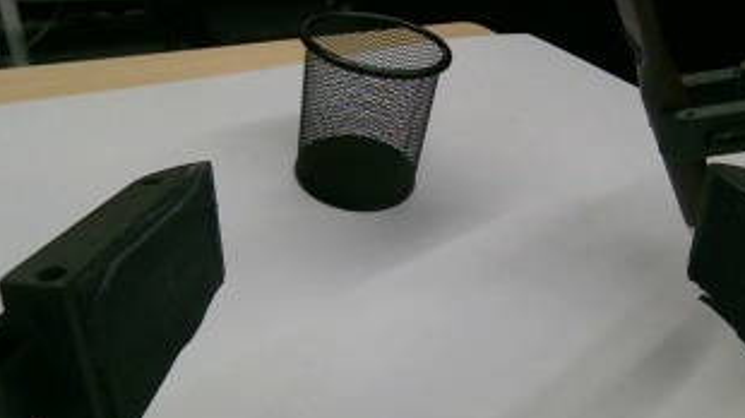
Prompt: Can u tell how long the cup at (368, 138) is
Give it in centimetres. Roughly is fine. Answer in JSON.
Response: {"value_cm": 13}

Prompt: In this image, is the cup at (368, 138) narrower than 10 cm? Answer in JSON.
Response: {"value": true}

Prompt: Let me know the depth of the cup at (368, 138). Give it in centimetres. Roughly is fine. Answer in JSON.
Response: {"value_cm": 30}

